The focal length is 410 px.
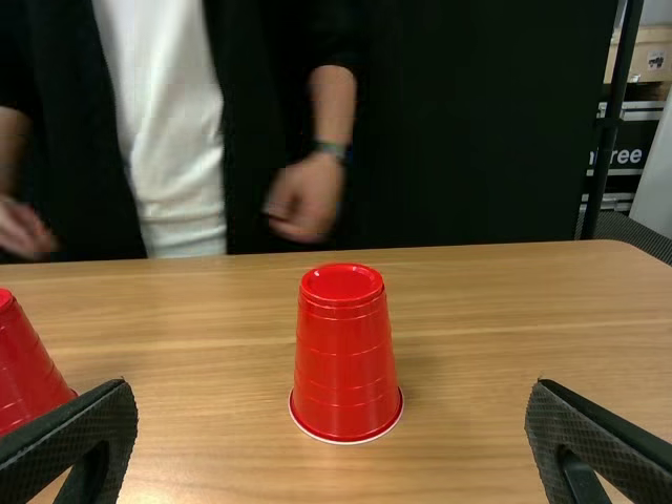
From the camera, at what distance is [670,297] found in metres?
0.474

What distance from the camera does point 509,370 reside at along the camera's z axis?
373 millimetres

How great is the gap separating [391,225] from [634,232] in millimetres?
1353

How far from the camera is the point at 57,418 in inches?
2.81

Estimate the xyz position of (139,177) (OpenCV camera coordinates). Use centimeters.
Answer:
(-29.9, -11.9, 63.8)

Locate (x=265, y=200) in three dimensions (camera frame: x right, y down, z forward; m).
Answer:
(-0.106, -0.089, 0.679)

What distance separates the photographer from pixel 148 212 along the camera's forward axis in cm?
66.3

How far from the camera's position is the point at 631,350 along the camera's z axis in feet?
1.276

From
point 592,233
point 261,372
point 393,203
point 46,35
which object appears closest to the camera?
point 261,372

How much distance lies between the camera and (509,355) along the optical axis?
392 millimetres

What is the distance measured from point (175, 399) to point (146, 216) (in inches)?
15.66

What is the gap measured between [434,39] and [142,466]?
2.658 ft

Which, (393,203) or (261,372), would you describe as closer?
(261,372)

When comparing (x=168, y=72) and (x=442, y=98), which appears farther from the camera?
(x=442, y=98)

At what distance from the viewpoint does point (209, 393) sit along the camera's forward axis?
0.362m

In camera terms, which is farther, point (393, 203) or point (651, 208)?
point (651, 208)

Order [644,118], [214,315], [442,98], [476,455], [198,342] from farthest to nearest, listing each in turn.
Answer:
[644,118] → [442,98] → [214,315] → [198,342] → [476,455]

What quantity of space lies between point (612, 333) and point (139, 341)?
1.636 feet

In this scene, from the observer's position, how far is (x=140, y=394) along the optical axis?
365 millimetres

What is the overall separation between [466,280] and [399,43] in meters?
0.494

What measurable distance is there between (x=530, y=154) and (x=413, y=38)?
354mm

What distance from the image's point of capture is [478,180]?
0.882 metres

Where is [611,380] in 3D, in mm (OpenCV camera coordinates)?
(248, 112, 354)
